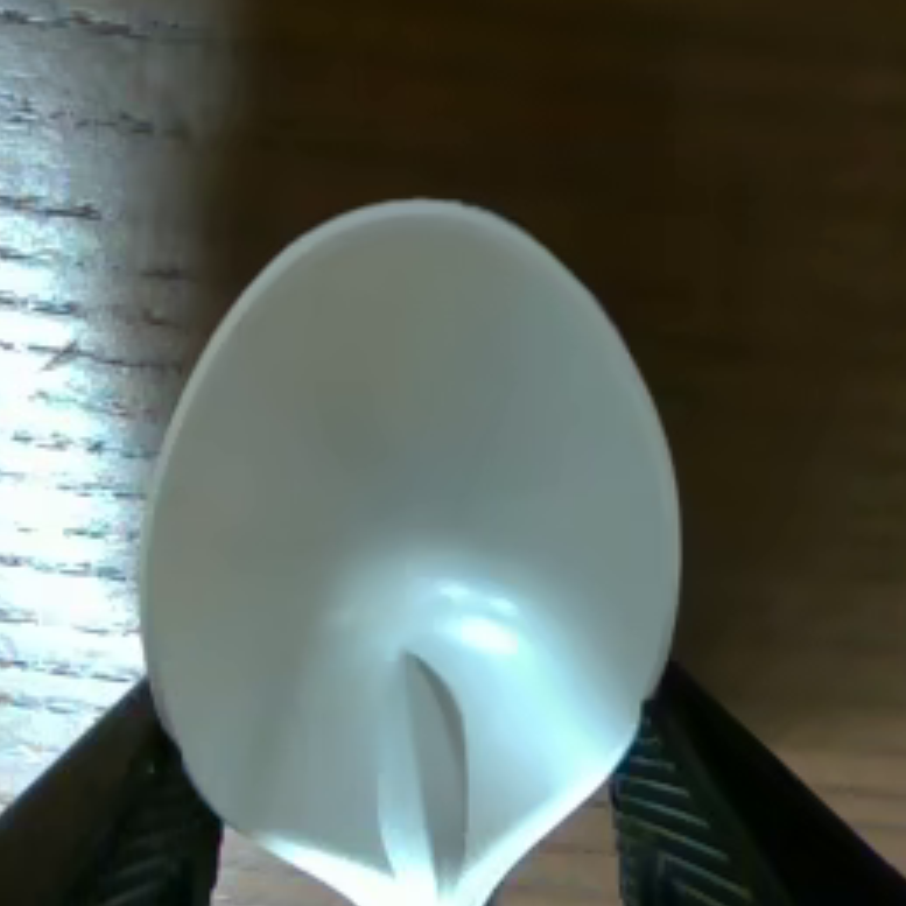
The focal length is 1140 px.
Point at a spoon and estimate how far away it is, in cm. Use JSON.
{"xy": [411, 543], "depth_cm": 7.8}
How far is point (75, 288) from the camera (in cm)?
7.9
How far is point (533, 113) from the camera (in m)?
0.073
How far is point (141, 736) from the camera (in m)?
0.077
